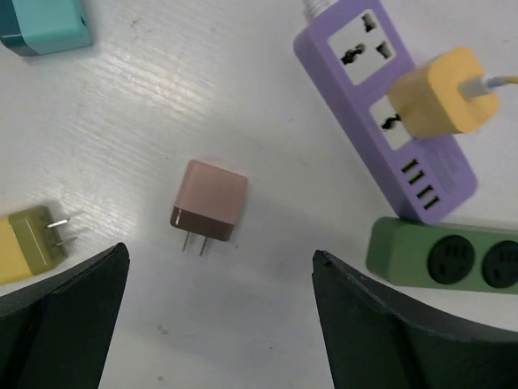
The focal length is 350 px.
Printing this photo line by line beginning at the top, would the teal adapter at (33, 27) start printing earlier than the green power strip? yes
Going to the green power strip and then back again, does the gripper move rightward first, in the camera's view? yes
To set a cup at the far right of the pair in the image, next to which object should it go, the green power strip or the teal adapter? the green power strip
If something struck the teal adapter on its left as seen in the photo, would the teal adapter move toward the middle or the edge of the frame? the middle
